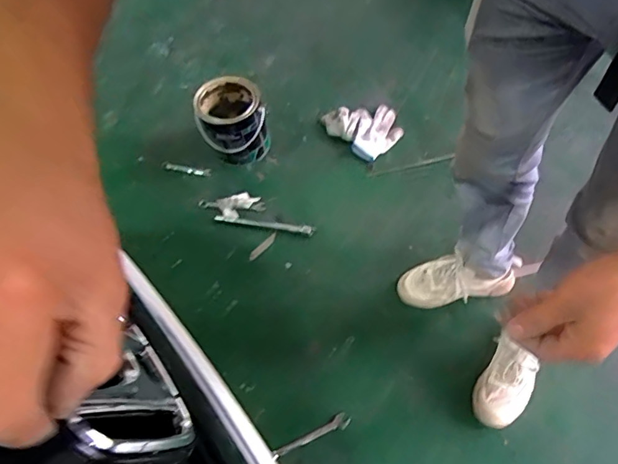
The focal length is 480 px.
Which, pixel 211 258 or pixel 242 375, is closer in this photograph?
pixel 242 375

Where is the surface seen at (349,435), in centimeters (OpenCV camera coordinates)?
(8.1, 41.5, 93.7)

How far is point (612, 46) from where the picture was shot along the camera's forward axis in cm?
50.9

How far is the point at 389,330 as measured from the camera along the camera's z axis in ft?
3.509

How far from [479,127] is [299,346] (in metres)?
0.612

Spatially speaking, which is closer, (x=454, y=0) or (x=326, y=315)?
(x=326, y=315)

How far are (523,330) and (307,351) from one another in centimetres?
70.7

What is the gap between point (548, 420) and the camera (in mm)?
932

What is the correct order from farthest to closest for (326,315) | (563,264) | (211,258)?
(211,258) → (326,315) → (563,264)

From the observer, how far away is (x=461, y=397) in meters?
0.956

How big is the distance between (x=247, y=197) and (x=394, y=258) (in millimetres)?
414

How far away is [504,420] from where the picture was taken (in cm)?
89.9

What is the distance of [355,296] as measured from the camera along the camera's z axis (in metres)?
1.115

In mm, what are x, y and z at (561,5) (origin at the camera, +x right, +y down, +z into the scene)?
(283, -252, 541)

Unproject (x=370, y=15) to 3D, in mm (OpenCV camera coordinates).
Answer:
(235, -787, 1861)

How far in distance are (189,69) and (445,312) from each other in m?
1.081

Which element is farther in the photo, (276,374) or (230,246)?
(230,246)

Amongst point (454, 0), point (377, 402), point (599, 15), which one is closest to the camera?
point (599, 15)

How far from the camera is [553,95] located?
624 mm

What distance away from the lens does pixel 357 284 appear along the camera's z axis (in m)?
1.129

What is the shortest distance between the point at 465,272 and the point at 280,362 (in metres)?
0.449

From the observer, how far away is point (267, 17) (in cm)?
184.1

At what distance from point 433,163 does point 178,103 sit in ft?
2.545
